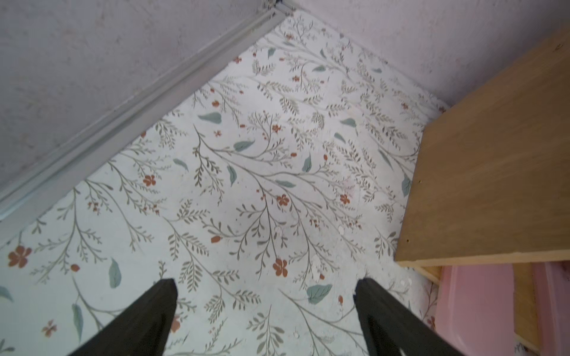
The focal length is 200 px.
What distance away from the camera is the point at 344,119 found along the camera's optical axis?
1.108ft

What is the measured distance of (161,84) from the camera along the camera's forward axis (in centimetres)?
31.6

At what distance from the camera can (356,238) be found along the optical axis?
0.26 meters

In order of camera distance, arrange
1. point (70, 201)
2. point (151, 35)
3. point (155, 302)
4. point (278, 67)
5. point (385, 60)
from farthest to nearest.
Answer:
point (385, 60) → point (278, 67) → point (151, 35) → point (70, 201) → point (155, 302)

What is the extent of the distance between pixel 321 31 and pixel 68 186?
48.8 centimetres

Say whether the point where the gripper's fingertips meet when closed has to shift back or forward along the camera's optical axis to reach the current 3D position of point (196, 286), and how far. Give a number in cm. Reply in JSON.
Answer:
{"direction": "forward", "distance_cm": 10.6}

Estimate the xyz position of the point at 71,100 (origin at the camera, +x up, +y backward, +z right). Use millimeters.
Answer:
(89, -248, -248)

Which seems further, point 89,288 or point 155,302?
point 89,288

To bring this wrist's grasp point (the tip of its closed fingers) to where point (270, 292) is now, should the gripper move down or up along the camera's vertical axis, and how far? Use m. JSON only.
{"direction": "down", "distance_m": 0.066}

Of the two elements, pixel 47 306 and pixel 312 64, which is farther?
pixel 312 64

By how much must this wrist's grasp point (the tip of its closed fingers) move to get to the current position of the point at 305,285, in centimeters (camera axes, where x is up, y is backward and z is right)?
(-6.4, -12.7, 3.8)

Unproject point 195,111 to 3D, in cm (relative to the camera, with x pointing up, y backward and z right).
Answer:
(8.5, -28.3, -10.8)

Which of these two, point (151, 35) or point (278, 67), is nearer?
point (151, 35)

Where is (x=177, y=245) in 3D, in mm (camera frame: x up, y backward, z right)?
(-69, -212, -99)

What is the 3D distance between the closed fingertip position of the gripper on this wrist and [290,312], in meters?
0.14

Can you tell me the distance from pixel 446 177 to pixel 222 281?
0.29 m

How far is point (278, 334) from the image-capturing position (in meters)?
0.20

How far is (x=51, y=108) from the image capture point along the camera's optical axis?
235 mm

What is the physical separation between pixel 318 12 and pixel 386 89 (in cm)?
24.0

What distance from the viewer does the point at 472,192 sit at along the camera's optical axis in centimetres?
20.5

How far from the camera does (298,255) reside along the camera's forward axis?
9.17 inches

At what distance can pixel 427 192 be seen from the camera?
0.864 ft

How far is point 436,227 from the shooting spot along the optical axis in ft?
0.72

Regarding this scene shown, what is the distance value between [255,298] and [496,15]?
54.8cm

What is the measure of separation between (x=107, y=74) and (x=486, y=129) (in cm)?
47.8

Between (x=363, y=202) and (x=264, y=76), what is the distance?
247mm

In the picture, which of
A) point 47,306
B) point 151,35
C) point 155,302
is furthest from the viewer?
point 151,35
